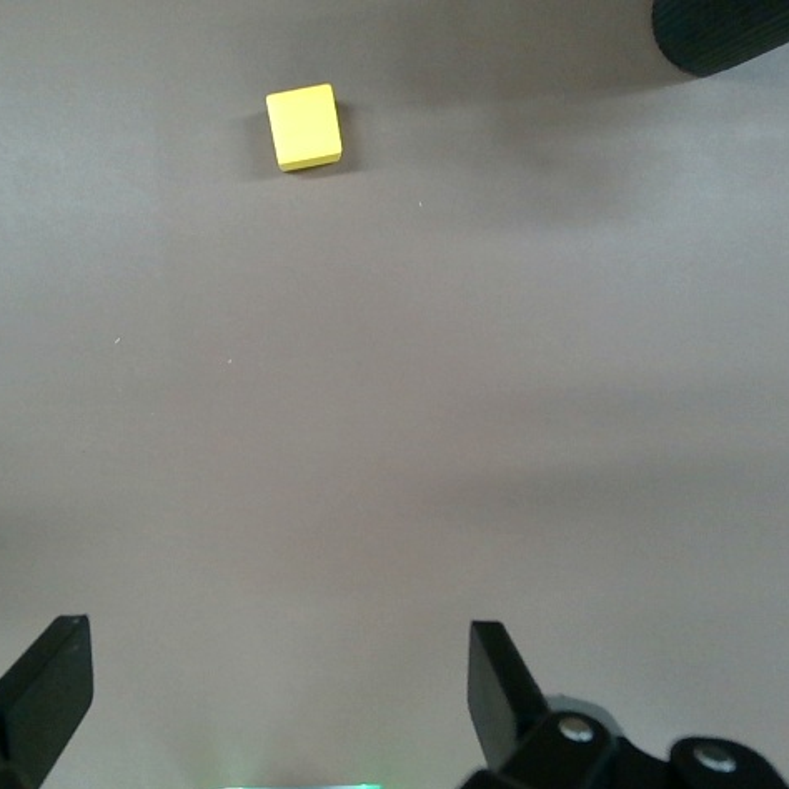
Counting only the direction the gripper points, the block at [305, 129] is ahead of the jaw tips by 34.3 centimeters.
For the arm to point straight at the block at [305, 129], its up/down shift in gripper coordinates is 22.5 centimeters up.
